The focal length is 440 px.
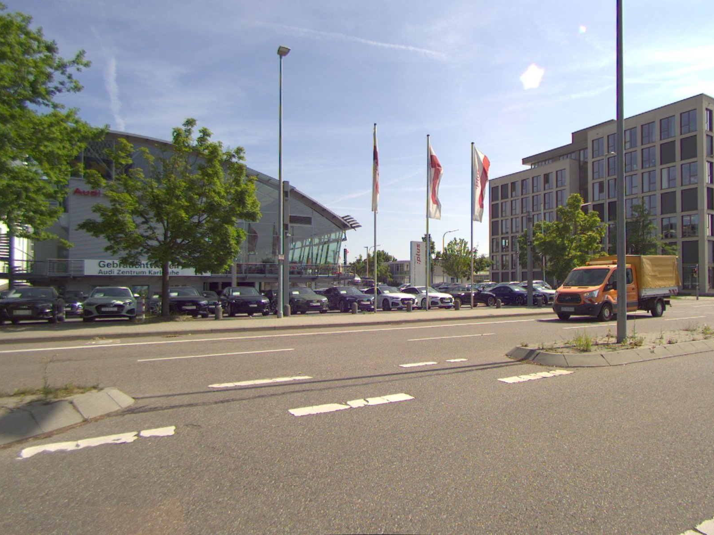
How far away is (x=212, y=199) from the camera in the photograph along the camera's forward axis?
15555 millimetres

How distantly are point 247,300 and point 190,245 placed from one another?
3.83 metres

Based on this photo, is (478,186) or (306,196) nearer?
(478,186)

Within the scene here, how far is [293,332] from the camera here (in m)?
12.5

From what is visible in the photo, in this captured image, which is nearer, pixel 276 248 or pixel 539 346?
pixel 539 346

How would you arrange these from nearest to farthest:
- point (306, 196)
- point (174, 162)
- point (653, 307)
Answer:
point (174, 162) < point (653, 307) < point (306, 196)

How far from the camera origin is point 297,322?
15312 millimetres

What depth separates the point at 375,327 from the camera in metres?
13.6

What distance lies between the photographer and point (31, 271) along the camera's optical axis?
108 ft

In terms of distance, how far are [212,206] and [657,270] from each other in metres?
18.4

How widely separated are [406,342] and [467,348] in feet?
5.11

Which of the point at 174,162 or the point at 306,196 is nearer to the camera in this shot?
the point at 174,162

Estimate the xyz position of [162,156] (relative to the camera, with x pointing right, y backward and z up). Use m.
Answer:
(-7.67, -17.88, 4.21)

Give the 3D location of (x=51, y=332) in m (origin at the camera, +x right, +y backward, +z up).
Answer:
(-8.18, -12.24, -1.70)

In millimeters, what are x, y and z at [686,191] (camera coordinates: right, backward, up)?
(46052, -59143, 10280)

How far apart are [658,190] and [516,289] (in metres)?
48.8

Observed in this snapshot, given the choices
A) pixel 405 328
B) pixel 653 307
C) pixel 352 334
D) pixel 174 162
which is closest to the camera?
pixel 352 334

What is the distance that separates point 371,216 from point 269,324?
26.6ft

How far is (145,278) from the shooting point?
33.0m

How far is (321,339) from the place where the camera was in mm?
10529

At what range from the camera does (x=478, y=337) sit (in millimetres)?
10534

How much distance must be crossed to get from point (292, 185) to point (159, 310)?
22.3 meters

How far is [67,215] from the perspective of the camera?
3098 centimetres
